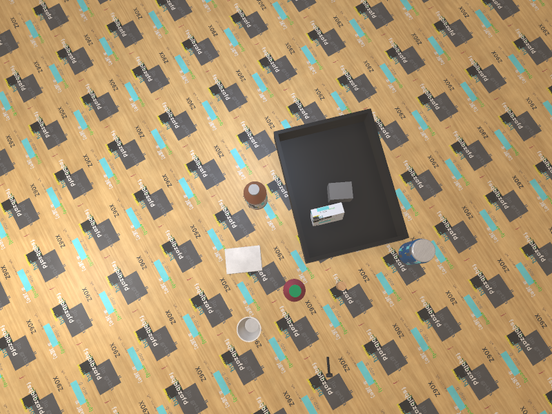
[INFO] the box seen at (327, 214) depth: 4 feet.
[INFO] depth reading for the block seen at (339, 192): 4 feet.
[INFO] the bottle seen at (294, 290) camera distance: 3 feet.
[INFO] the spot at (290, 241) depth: 4 feet.
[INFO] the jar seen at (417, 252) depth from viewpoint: 4 feet.
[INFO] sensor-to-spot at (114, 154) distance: 5 feet.
